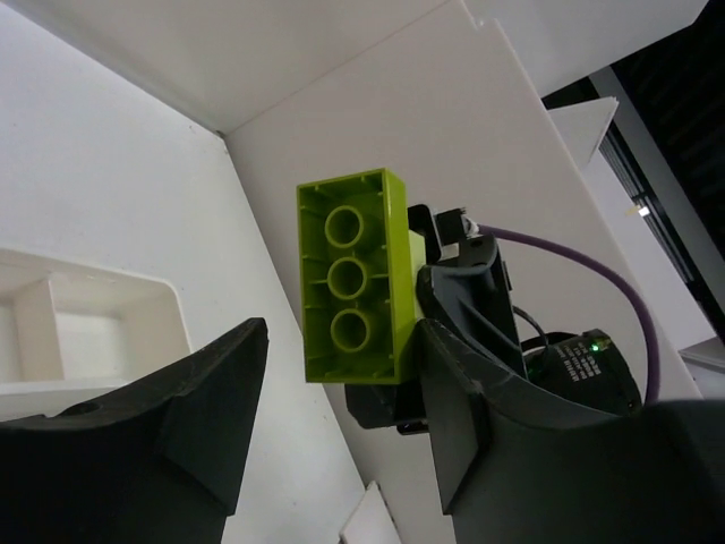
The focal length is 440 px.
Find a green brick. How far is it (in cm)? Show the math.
Position in the image: (356, 263)
Opposite edges: (358, 173), (367, 383)
Apparent size = √((367 - 358)² + (383 - 173)²) = 210 px
Real size ≈ 6.4 cm
Depth = focal length · real size / apparent size = 440 · 6.4 / 210 = 13.4 cm
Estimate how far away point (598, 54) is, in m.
1.233
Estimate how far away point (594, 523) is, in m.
0.048
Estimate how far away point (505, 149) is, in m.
0.759
